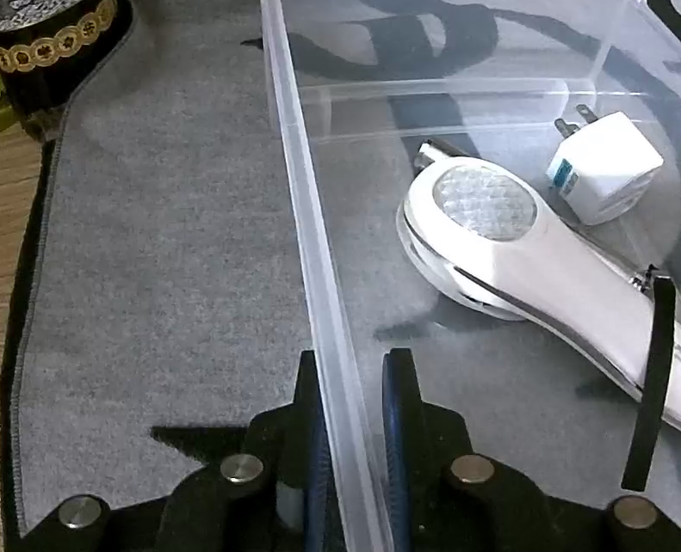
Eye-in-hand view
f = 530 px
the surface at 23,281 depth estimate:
7.6 inches
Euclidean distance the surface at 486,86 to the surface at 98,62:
7.1 inches
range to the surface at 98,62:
8.4 inches
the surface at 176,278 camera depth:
7.4 inches
